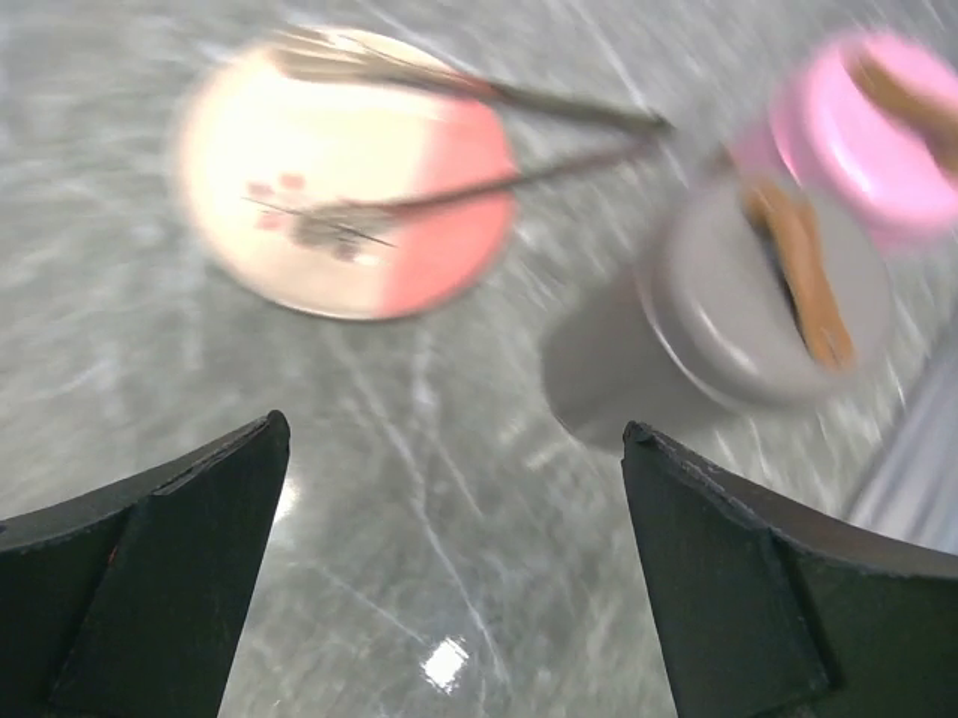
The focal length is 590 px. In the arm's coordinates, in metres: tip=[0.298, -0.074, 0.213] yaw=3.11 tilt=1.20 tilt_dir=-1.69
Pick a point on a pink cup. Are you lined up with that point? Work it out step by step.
Pink cup: pixel (824, 133)
Going straight down, the gripper lands at: (393, 495)
Offset right in the image ≈ 0.177 m
Offset up in the image ≈ 0.157 m
Image right, in the arm's axes = (cos(yaw), sin(yaw)) = (cos(3.11), sin(3.11)) = (-1.000, 0.032)
Image up, in the arm's axes = (-sin(yaw), cos(yaw)) = (-0.032, -1.000)
Move = offset right × image right + offset up × image up = 0.177 × (-1.000, 0.032) + 0.157 × (-0.032, -1.000) = (-0.182, -0.151) m
Goal = tip + move = (0.298, -0.074) + (-0.182, -0.151) = (0.116, -0.225) m
Length of the move = √((-0.182)² + (-0.151)²) = 0.236 m
Lined up (within 0.02 m)? 0.236 ≥ 0.02, so no
